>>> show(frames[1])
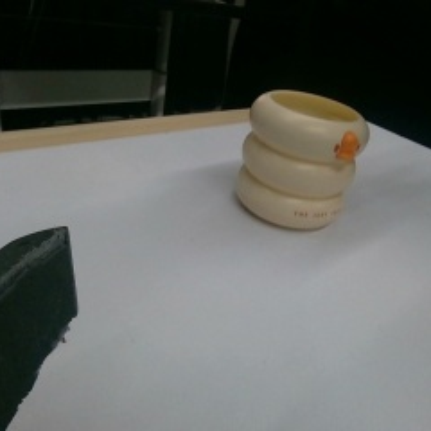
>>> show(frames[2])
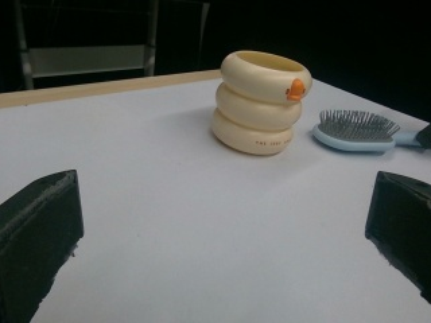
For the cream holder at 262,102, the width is 3.8 inches.
